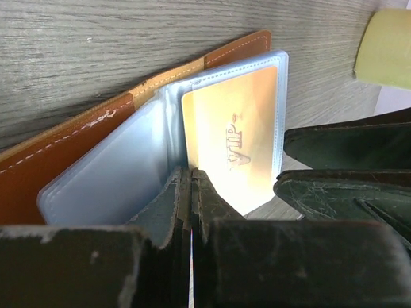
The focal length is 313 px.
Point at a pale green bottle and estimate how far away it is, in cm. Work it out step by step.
Position in the image: (406, 50)
Edge pixels: (401, 89), (404, 9)
Size in the image = √((404 − 401)² + (89 − 9)²) = 80 px
Real size ≈ 8.5 cm
Distance = focal length × real size ÷ size in the image = 313 × 8.5 ÷ 80 = 33.3 cm
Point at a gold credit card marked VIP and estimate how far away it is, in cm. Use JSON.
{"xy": [237, 137], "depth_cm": 15.4}
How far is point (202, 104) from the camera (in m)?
0.13
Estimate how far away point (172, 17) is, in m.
0.12
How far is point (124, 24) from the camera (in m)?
0.11
